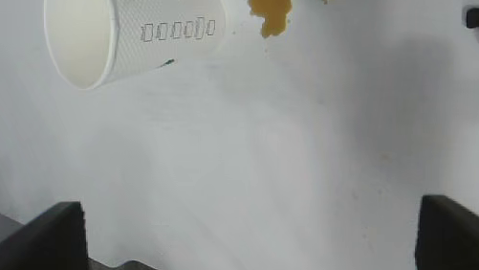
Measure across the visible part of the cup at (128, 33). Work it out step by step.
Real size ≈ 12.2 cm
Endpoints: (44, 12), (206, 54)
Apparent size = √((206 − 44)² + (54 − 12)²) = 167 px
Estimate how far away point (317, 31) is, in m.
0.336
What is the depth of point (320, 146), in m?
0.346
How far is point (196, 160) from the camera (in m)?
0.431
